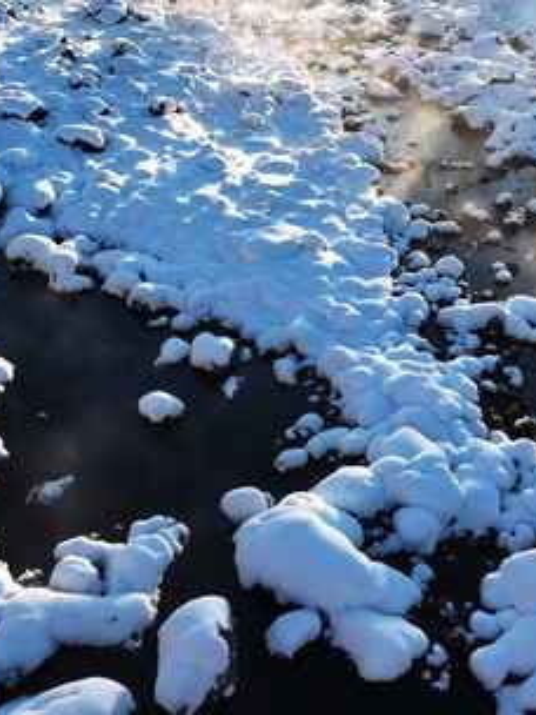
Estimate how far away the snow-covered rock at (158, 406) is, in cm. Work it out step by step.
Opposite edges: (137, 406), (185, 406)
Real span ≈ 31.7 cm
Span in the image = 185 - 137 = 48 px
Focal length ≈ 970 px
Depth = focal length · real span / span in the image = 970 · 31.7 / 48 = 640.6 cm
